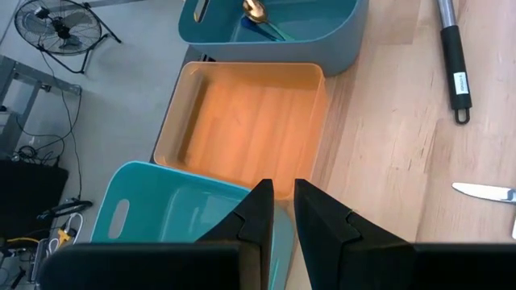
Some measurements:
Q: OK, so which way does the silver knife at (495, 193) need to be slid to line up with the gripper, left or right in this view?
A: left
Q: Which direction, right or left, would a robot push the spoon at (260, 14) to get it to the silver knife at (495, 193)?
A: right
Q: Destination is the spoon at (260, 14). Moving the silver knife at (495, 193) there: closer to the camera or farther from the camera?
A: farther
